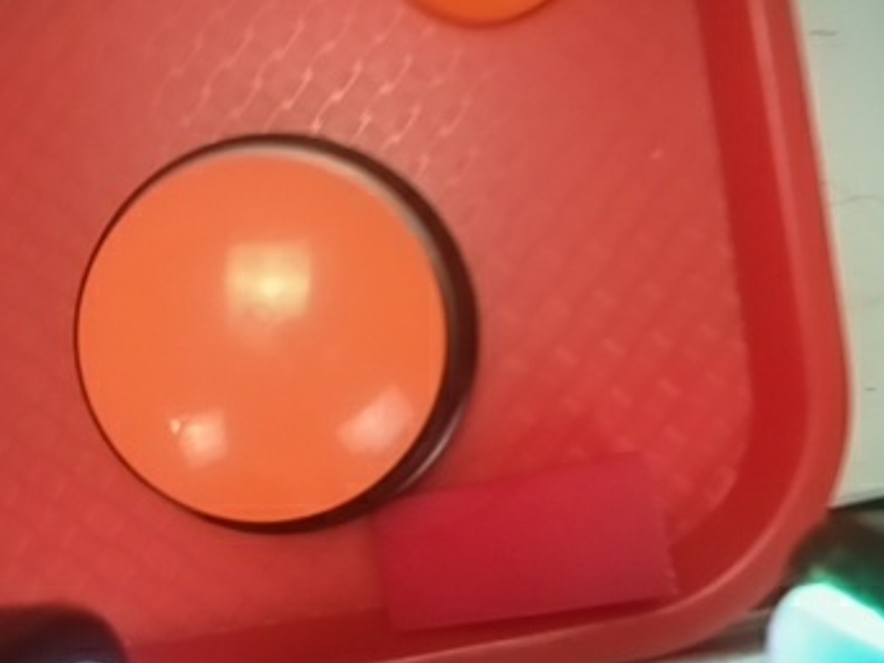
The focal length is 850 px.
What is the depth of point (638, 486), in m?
0.184
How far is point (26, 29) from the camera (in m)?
0.195
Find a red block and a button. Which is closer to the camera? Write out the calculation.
Red block: pixel (525, 546), depth ~ 18.9 cm
Button: pixel (271, 335), depth ~ 16.4 cm
Comparison: 16.4 < 18.9
Closer to the camera: button
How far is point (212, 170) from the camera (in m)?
0.164
